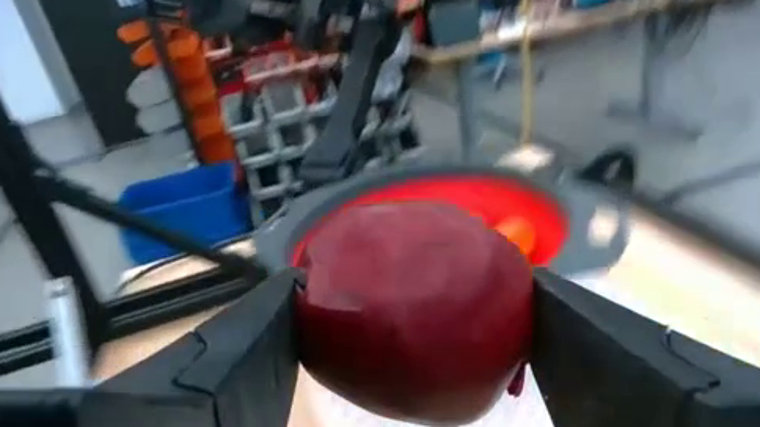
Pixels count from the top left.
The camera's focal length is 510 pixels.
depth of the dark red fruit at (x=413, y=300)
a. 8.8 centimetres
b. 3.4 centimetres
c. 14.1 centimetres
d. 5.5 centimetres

a

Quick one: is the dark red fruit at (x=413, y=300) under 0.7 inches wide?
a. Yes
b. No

b

